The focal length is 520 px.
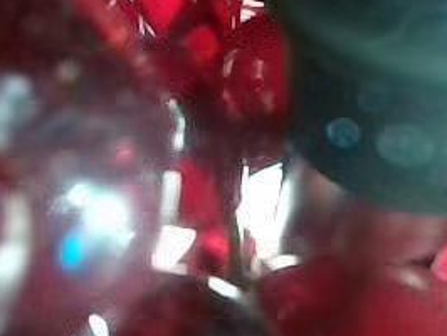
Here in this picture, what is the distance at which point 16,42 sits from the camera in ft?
0.22

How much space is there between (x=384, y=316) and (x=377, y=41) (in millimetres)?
36

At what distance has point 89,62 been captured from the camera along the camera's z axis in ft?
0.23

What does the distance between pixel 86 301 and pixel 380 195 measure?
0.141 ft

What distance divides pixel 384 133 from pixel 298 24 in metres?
0.02

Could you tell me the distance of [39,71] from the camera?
2.65 inches

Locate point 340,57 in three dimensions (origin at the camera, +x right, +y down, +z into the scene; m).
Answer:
(0.015, -0.014, 0.068)

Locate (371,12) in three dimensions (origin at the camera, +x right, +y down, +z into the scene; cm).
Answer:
(1.8, -1.9, 6.4)

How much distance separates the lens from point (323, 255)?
8.3 cm

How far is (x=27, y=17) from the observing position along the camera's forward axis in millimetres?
69

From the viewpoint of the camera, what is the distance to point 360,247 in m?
0.08

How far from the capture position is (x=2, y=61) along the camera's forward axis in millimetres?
66

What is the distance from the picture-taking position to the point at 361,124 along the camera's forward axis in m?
0.07

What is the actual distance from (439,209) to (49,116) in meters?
0.05

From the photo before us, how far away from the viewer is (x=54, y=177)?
0.07m

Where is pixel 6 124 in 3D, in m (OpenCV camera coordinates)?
(-0.028, -0.005, 0.066)
